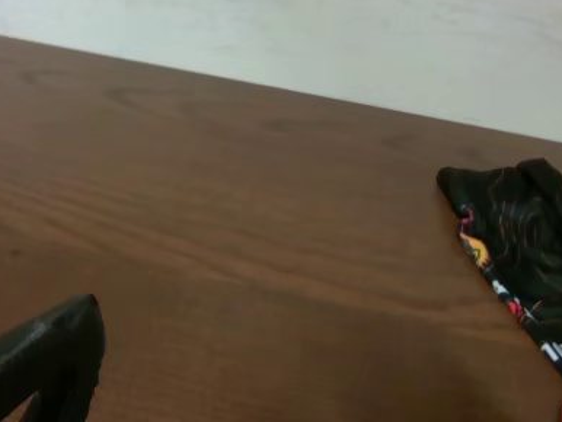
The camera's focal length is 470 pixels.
Moving forward 10 cm along where it's aimed, does the hand stay short of the fabric located at column 549, row 248?
=> yep
is the fabric located at column 549, row 248 on the gripper's right side
=> yep
